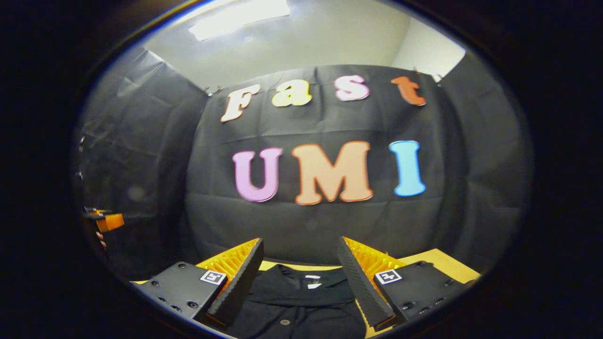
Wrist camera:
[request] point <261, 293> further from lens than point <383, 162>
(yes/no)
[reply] No
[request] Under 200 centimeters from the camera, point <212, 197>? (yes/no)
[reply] Yes
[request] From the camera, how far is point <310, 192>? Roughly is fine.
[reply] 72 centimeters
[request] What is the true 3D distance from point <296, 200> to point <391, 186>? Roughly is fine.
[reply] 45 centimeters
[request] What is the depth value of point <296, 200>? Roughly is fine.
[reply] 73 centimeters
